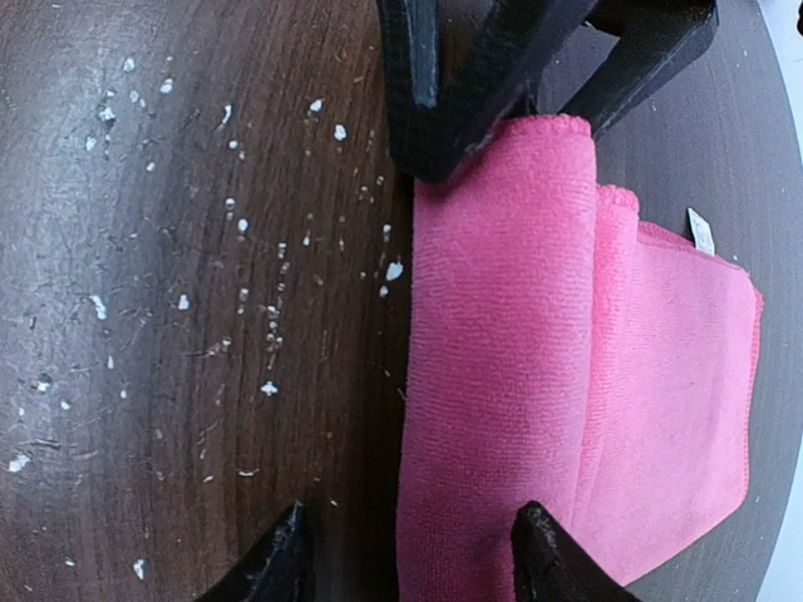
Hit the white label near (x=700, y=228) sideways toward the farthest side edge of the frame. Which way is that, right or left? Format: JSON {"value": "left"}
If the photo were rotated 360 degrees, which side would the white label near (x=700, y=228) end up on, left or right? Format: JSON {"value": "right"}
